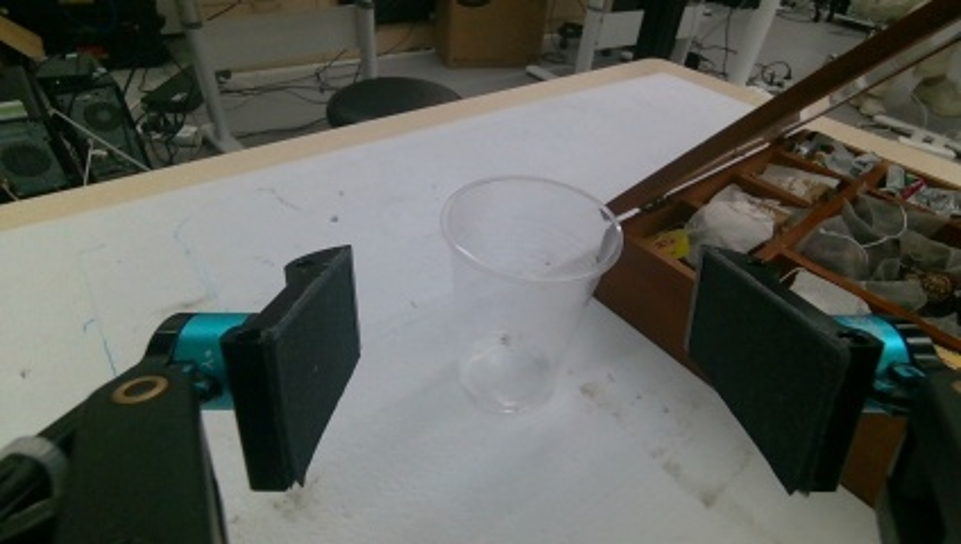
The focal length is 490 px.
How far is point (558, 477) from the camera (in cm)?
21.1
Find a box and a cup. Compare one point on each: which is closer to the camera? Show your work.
Box: at (488, 30), depth ~ 251.0 cm
Cup: at (531, 232), depth ~ 22.3 cm
Comparison: 22.3 < 251.0
Closer to the camera: cup
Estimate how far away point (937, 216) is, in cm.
30.3
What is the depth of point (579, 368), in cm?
25.8
